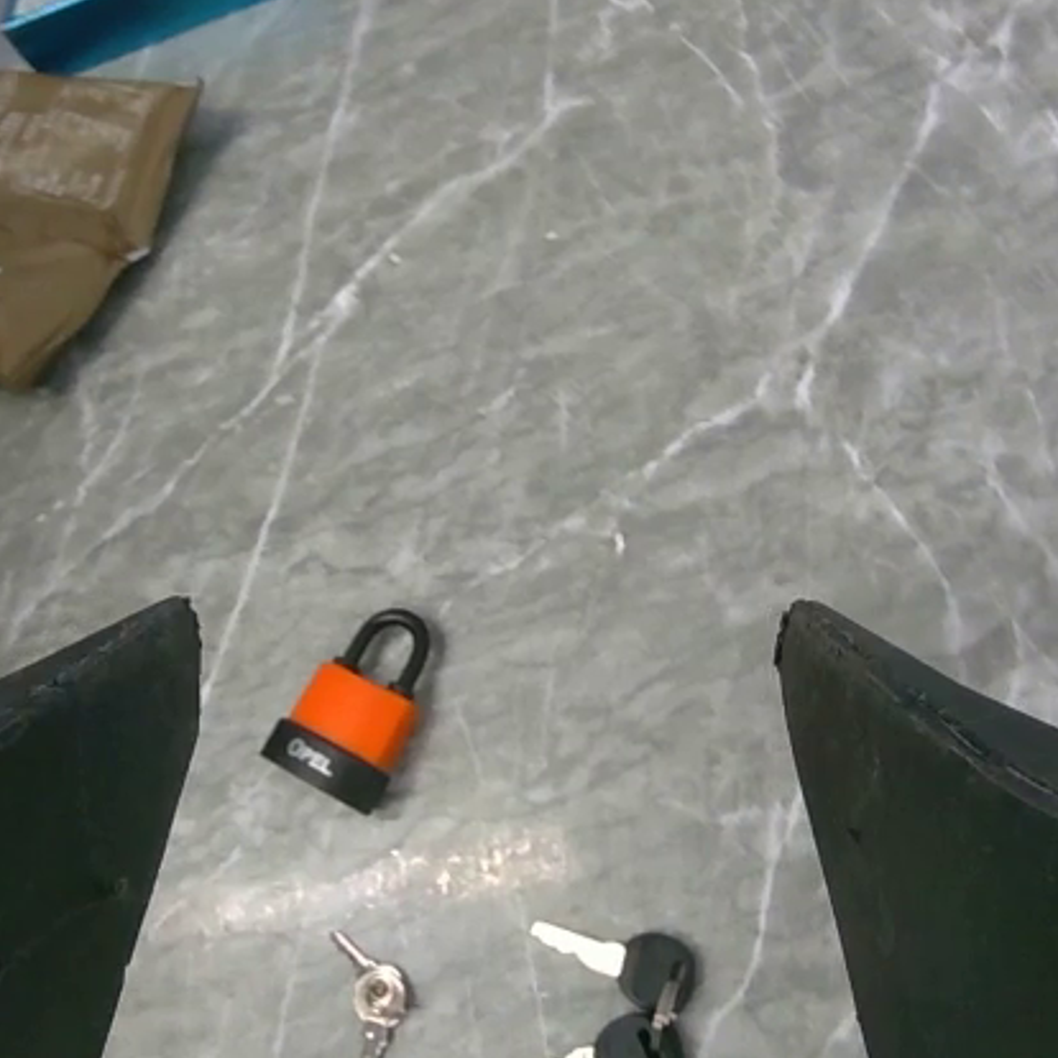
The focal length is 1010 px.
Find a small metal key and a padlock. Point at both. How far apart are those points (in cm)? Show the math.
Small metal key: at (384, 987), depth: about 33.7 cm
Padlock: at (343, 737), depth: about 35.6 cm
Offset across the image: about 8.2 cm
Depth offset = 35.6 - 33.7 = 1.9 cm
Straight-line distance = sqrt(offset across the image^2 + depth offset^2) = sqrt(8.2^2 + 1.9^2) = 8.4 cm
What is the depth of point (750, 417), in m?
0.384
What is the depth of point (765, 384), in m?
0.388
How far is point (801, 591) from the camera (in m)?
0.351
